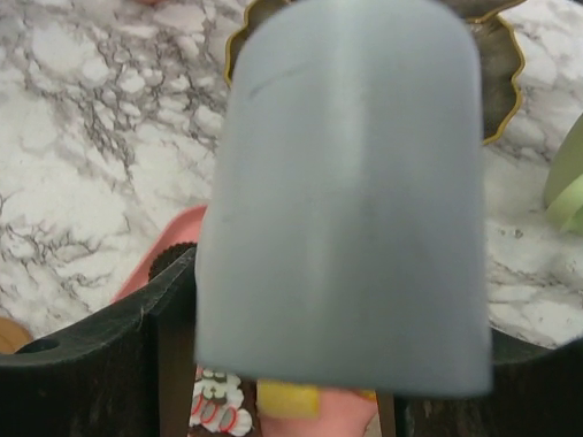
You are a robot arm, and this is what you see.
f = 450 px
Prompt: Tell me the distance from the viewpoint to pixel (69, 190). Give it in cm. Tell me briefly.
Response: 36.8 cm or so.

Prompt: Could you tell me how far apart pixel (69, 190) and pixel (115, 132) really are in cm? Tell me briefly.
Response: Straight line: 6.3 cm.

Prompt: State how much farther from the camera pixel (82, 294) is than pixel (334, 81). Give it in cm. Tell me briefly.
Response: Around 23.8 cm, I think.

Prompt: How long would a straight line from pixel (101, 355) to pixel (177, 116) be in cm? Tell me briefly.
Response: 35.5 cm or so.

